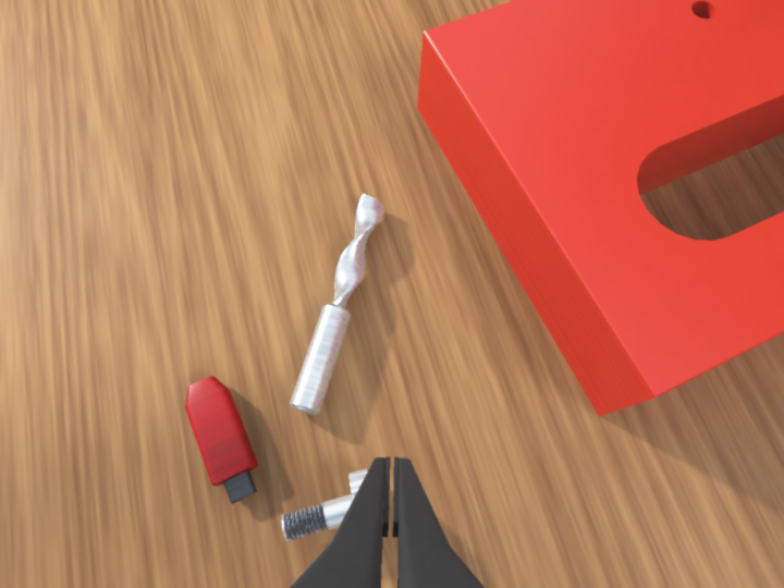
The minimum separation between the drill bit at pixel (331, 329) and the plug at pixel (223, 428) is 1.6 centimetres.
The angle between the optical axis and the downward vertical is 21 degrees.
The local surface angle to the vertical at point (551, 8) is 90 degrees.
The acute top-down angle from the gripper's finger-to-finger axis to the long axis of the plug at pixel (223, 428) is 62 degrees.
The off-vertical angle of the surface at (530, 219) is 0 degrees.
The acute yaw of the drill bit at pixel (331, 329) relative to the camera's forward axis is 14 degrees.
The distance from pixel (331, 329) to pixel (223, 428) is 4.5 centimetres.
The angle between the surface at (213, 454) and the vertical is 89 degrees.
